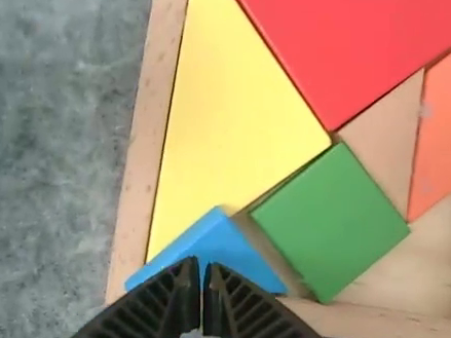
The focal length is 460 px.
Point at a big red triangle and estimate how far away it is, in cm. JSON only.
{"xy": [349, 37], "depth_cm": 14.5}
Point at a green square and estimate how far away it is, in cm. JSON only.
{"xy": [328, 220], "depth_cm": 14.4}
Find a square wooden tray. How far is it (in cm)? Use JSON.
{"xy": [138, 158], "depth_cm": 13.9}
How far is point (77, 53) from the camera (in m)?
0.14
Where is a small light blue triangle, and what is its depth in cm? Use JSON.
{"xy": [205, 248], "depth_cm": 13.5}
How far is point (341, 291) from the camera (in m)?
0.14
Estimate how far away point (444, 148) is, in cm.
14.7
